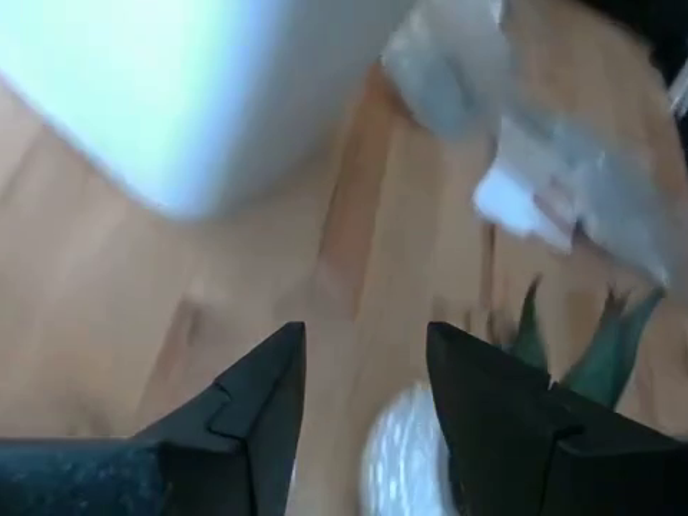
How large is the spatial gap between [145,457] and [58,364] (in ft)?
0.579

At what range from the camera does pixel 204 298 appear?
214 mm

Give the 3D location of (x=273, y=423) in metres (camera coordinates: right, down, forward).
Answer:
(-0.011, 0.025, 0.069)

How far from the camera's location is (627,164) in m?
0.431

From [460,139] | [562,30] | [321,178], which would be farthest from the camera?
[562,30]

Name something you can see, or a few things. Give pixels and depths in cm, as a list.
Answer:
- small potted plant (604, 367): 15.6 cm

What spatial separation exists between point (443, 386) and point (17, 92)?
0.792ft

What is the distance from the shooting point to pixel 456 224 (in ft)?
1.005

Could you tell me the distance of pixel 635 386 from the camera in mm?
312

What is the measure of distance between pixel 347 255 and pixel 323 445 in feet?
0.328

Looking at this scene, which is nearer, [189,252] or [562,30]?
[189,252]

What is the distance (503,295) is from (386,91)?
0.538 ft

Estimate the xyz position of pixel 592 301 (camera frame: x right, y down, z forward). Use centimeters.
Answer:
(17.3, 3.1, 33.1)

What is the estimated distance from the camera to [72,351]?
0.594 feet

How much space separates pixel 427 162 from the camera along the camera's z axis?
31.9 cm

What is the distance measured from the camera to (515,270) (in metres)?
0.311

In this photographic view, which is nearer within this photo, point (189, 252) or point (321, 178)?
point (189, 252)

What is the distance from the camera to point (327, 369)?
22.5 cm
